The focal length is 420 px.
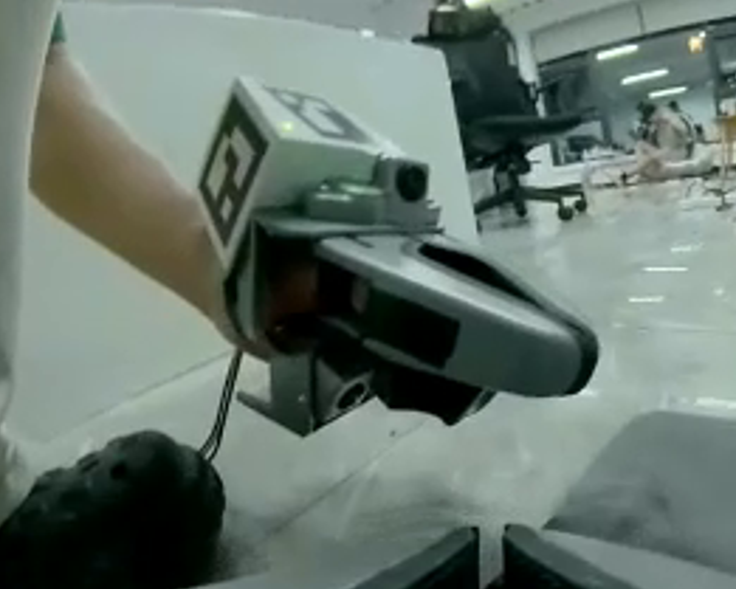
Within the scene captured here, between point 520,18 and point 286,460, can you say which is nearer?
point 286,460

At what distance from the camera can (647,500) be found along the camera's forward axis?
0.158 meters

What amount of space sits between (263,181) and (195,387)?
19.20 inches

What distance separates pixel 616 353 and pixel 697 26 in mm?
6154

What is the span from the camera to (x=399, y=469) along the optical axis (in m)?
0.273

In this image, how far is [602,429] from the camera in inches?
9.29

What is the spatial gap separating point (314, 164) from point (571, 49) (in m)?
6.375

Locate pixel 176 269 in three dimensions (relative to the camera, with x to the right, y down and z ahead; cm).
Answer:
(-11.0, -1.5, 24.8)

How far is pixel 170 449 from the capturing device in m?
0.249

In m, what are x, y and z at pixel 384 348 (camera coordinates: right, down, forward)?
(0.006, 0.019, 0.150)

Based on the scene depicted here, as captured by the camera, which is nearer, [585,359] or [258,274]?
[585,359]

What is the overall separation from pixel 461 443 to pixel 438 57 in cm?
111.7

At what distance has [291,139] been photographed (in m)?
0.167

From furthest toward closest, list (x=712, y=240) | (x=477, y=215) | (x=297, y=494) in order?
(x=477, y=215)
(x=712, y=240)
(x=297, y=494)

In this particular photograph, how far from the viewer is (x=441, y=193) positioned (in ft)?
3.660

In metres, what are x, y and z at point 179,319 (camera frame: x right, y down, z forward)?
(-0.292, 0.036, 0.668)

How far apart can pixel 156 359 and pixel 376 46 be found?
0.803 m

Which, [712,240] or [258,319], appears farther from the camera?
[712,240]

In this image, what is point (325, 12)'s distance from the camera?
4.936m

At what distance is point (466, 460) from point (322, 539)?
0.331 ft

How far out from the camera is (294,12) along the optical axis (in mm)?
4818

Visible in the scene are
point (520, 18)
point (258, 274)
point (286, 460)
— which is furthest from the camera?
point (520, 18)

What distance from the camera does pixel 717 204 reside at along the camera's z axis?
1152mm
